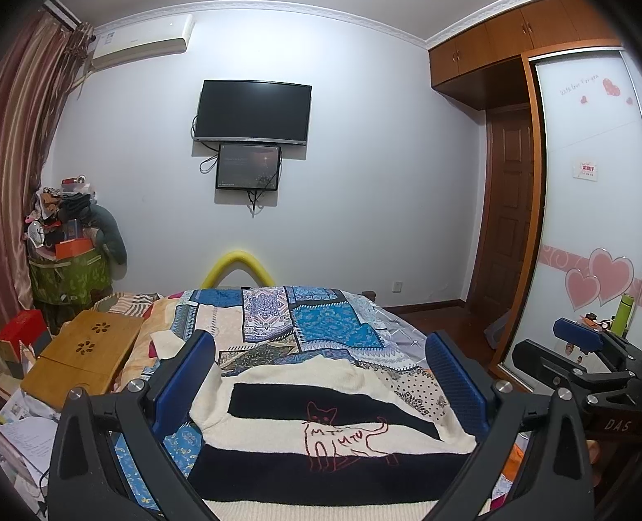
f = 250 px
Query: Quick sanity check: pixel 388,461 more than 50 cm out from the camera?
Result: No
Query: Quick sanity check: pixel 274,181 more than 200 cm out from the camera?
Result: No
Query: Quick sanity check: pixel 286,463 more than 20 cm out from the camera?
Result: Yes
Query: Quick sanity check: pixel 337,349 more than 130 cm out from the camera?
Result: No
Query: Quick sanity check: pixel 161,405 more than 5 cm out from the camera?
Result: Yes
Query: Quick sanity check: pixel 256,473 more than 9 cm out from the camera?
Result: Yes
